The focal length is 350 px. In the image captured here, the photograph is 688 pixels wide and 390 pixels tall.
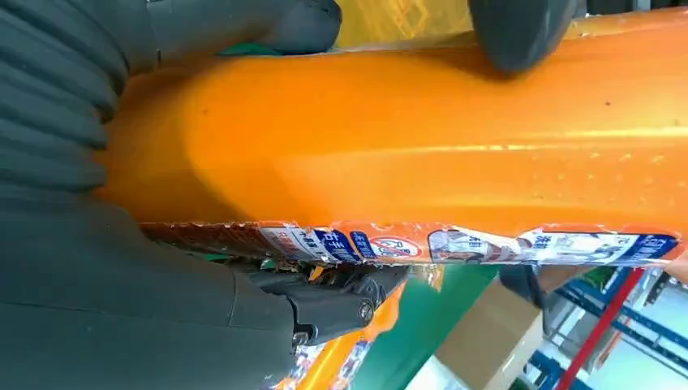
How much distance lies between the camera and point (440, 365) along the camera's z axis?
732 mm

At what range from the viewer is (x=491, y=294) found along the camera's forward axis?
78.3 cm

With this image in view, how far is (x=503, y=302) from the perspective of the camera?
2.498ft

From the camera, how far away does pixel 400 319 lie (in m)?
0.570
